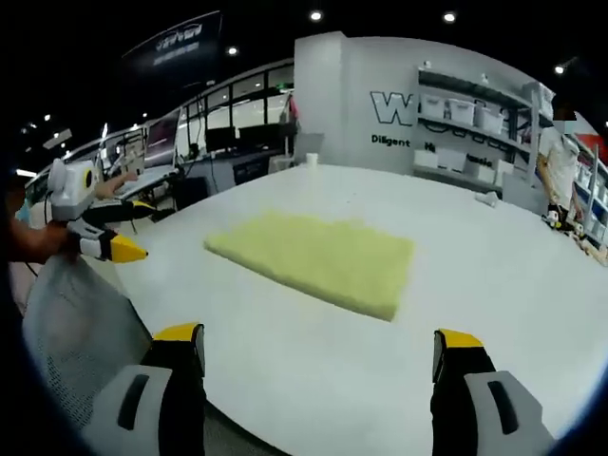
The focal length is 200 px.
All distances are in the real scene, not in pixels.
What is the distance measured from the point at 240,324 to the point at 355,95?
9.609ft

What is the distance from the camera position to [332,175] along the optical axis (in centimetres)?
91.6

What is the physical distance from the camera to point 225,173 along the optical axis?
210.1cm

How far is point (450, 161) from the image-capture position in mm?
1813

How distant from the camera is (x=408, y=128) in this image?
2158 mm

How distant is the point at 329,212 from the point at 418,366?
0.41 meters

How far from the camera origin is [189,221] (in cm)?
48.2

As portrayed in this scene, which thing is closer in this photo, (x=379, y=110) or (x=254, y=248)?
(x=254, y=248)

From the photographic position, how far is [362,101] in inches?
87.75

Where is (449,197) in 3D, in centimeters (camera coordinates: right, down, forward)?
(55.8, -16.7, 69.2)

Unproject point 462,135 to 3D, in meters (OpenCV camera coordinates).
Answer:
(1.885, -1.311, 1.829)

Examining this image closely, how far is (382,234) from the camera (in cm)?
40.5

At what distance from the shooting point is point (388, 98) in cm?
207.2

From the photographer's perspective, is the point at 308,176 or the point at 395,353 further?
the point at 308,176

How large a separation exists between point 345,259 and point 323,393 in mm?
216

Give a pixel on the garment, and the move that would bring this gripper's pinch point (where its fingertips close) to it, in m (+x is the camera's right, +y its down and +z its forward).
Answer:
(318, 259), offset (-0.006, -0.018, 0.201)

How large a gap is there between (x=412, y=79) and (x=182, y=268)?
2.99 meters

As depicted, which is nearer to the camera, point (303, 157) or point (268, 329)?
point (268, 329)
